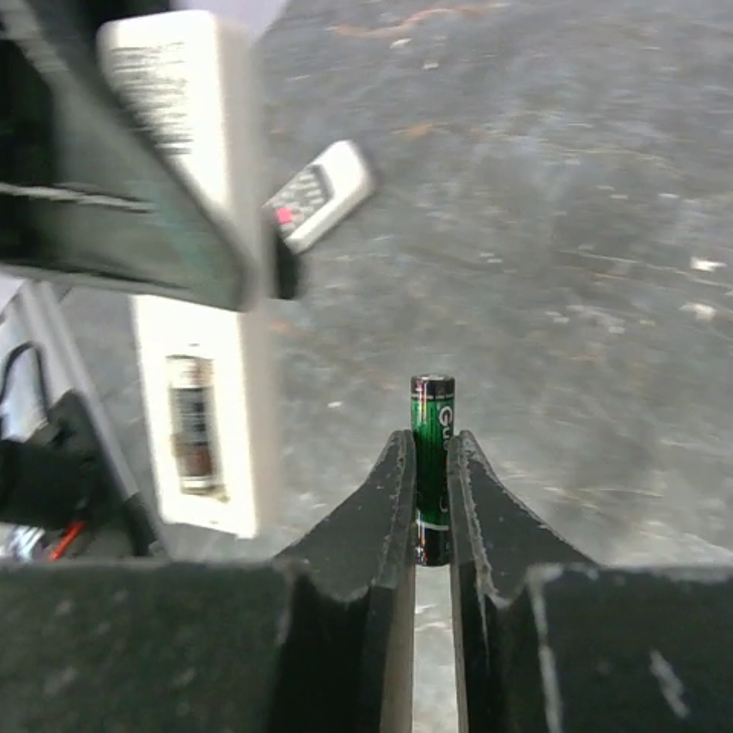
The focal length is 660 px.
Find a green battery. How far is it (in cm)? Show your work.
Position in the image: (432, 385)
Edges: (432, 374), (432, 565)
Size in the image = 565 − 374 = 191 px
Real size ≈ 4.2 cm
Depth = focal length × real size / size in the image = 660 × 4.2 / 191 = 14.5 cm
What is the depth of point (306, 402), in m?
0.427
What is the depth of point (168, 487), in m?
0.207
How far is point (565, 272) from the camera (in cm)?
35.8
